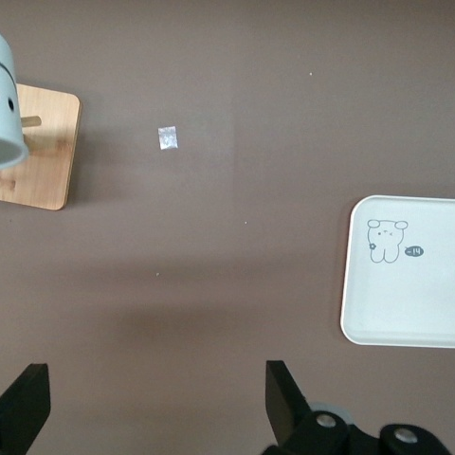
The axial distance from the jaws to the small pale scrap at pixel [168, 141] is 36 centimeters.
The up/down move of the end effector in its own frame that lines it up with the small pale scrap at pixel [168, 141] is 16 centimeters up.
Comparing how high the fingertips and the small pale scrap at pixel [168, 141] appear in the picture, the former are lower.
